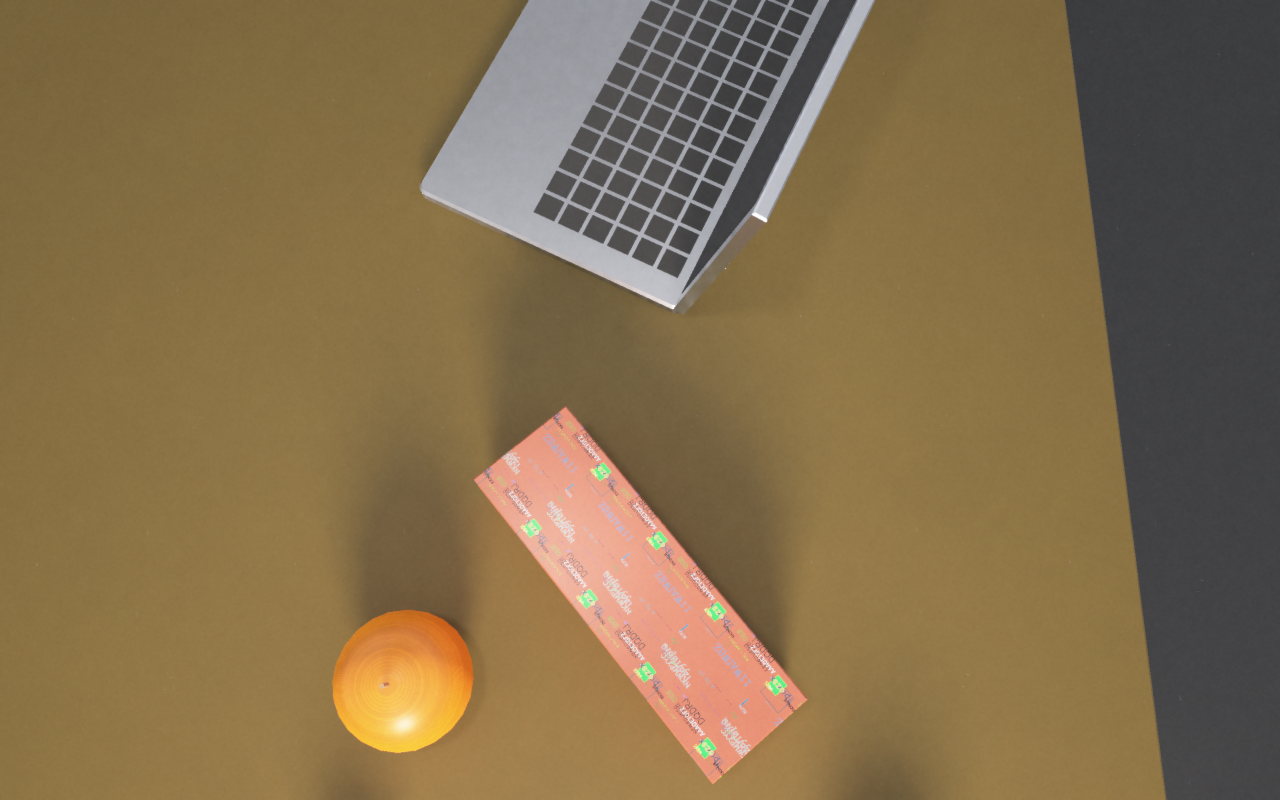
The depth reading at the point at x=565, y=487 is 20 inches.
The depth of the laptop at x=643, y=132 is 25 inches.
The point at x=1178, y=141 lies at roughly 64 inches from the camera.
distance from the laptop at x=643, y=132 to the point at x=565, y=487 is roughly 11 inches
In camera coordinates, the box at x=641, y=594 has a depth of 20 inches.
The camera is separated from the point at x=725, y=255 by 19 inches.
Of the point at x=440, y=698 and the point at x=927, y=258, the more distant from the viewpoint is the point at x=927, y=258.
